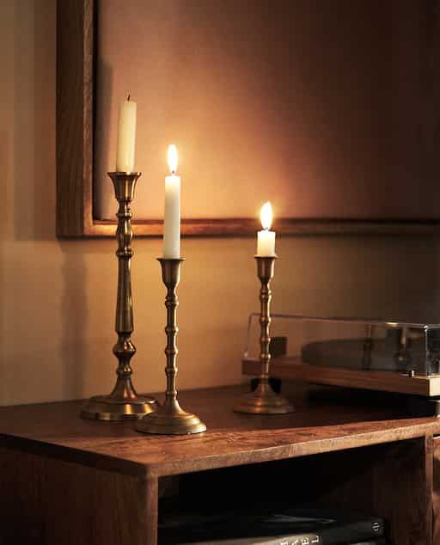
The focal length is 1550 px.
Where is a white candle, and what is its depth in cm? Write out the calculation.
Position in the image: (172, 209)
Edges: (171, 259), (173, 144)
Span in the image = sqrt((173 - 171)**2 + (259 - 144)**2) = 115 px
Real span ~ 13.8 cm
Distance = focal length * real span / span in the image = 1550 * 13.8 / 115 = 186.0 cm
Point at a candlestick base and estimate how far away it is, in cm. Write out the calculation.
Position in the image: (119, 405)
Edges: (81, 410), (156, 401)
Span in the image = sqrt((156 - 81)**2 + (410 - 401)**2) = 76 px
Real span ~ 9.8 cm
Distance = focal length * real span / span in the image = 1550 * 9.8 / 76 = 199.9 cm
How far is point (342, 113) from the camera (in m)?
2.489
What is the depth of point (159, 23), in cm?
223.4
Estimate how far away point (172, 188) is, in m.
1.884
